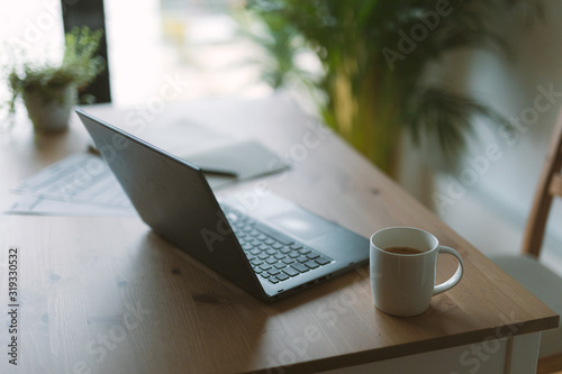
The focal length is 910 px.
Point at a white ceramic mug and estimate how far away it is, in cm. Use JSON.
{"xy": [407, 271], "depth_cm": 115.9}
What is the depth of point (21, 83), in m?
1.791
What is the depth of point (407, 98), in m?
2.389
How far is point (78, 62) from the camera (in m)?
1.853
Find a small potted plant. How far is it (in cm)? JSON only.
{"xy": [56, 81], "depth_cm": 182.1}
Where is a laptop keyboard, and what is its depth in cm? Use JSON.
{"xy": [273, 249], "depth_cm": 133.2}
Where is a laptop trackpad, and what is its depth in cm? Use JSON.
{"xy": [301, 225], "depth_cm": 141.0}
